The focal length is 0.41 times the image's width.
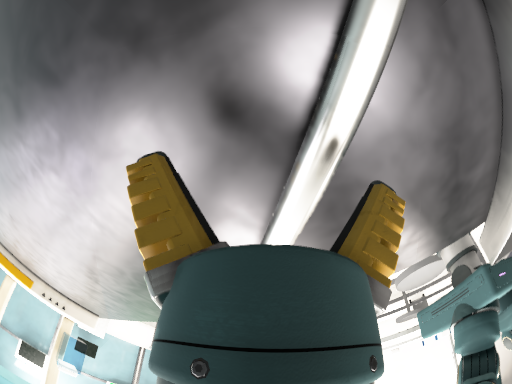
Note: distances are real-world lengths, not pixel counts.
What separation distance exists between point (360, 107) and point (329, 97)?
0.02m

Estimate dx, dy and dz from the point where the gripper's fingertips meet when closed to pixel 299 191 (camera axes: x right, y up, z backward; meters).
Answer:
(0.023, -0.003, -0.029)

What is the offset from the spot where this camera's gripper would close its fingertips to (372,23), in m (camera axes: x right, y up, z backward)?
(0.052, 0.083, 0.047)

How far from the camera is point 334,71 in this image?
98 millimetres

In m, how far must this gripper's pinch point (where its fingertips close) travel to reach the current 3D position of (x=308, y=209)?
0.05

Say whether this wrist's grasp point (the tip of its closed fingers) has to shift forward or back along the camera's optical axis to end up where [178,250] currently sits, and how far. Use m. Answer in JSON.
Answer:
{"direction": "back", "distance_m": 0.058}

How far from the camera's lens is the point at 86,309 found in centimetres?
86.3

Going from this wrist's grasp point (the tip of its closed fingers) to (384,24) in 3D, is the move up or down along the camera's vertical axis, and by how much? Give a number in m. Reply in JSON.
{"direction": "up", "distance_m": 0.084}

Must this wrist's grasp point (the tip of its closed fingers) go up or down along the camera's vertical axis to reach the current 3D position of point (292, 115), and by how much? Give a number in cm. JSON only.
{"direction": "up", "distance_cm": 4.8}

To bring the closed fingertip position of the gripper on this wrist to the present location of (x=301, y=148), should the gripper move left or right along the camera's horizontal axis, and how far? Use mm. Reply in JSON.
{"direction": "right", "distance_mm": 22}

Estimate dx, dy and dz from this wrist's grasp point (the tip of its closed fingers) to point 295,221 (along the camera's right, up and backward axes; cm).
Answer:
(2.4, -2.7, -4.9)

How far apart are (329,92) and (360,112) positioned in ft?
0.07

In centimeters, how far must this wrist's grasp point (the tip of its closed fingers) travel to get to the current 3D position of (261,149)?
4.3

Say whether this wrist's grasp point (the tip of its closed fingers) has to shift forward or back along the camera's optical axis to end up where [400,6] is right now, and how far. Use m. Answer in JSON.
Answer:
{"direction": "back", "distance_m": 0.057}

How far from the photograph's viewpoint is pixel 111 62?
106mm

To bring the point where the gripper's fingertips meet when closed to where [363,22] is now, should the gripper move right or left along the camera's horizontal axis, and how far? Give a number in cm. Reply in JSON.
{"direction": "right", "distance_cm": 4.7}

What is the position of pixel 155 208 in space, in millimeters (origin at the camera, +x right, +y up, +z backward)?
(-37, -6, -72)

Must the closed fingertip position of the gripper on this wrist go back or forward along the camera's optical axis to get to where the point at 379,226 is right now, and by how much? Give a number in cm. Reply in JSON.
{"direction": "back", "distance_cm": 4.0}

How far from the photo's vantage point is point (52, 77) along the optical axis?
4.06 inches

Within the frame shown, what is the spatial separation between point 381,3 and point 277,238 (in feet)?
0.62
